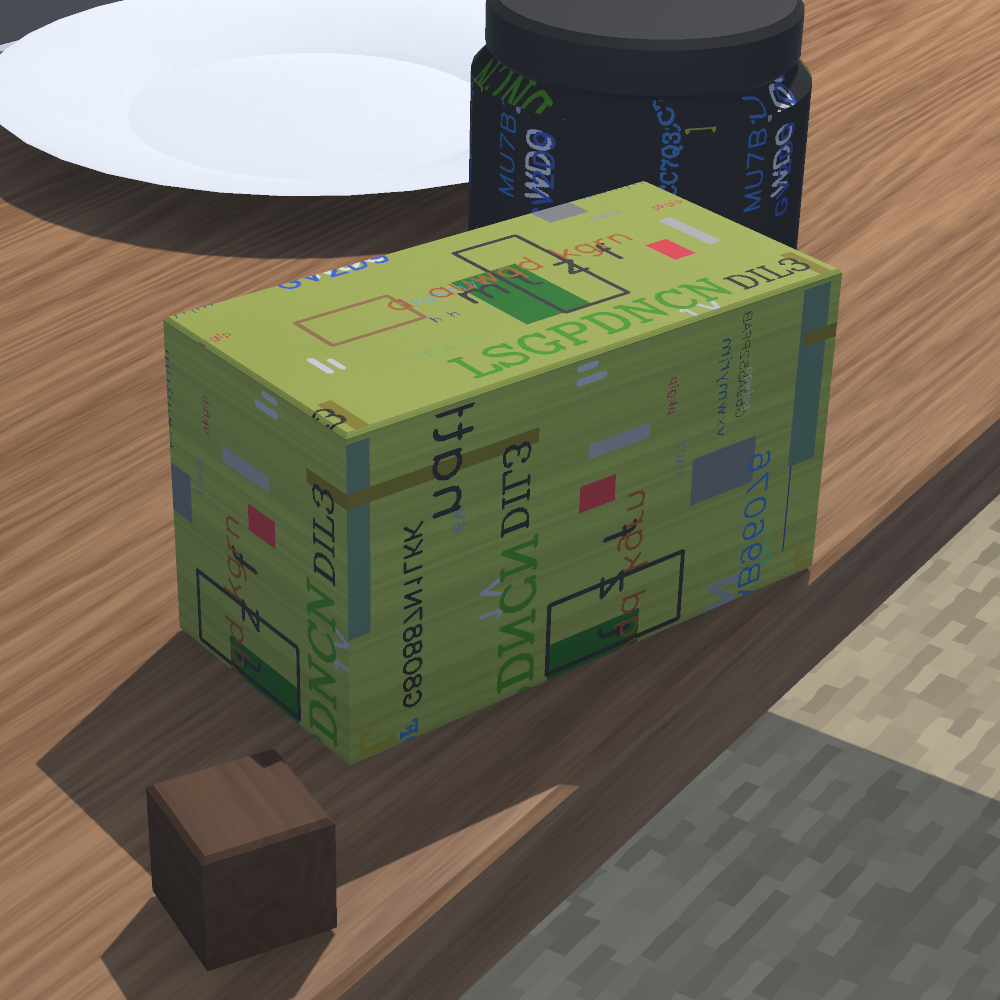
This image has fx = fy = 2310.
From the lens, the cube at (242, 858) is about 39 centimeters away.
From the look of it, the plate at (253, 93) is 78 centimeters from the camera.
The box at (494, 457) sits 44 centimeters from the camera.
